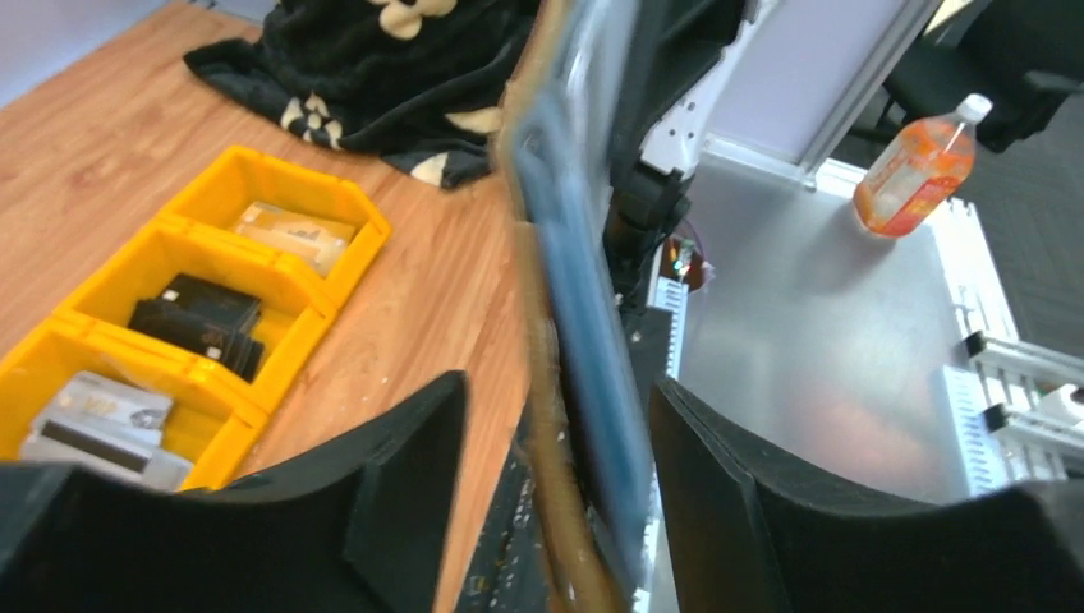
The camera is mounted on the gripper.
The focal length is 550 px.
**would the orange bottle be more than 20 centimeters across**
No.

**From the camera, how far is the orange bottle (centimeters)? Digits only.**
71.3

